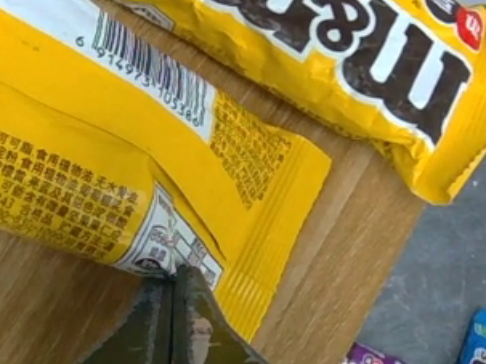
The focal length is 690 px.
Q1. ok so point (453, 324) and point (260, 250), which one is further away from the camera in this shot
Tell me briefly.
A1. Between point (453, 324) and point (260, 250), the more distant from the lens is point (453, 324).

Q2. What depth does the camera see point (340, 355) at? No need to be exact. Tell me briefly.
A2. Seen from the camera, point (340, 355) lies at a depth of 17 centimetres.

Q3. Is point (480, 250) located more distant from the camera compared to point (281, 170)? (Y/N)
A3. Y

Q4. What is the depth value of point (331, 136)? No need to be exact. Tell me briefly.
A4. The z-distance from the camera to point (331, 136) is 18 centimetres.

